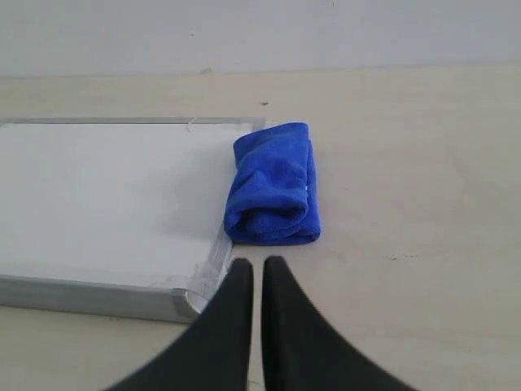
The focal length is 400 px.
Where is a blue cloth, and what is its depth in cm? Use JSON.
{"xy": [272, 211], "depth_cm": 34.8}
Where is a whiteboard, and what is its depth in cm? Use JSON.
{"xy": [112, 207], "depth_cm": 41.7}
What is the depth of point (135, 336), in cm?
30.3
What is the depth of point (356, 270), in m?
0.325
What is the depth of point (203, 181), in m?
0.438
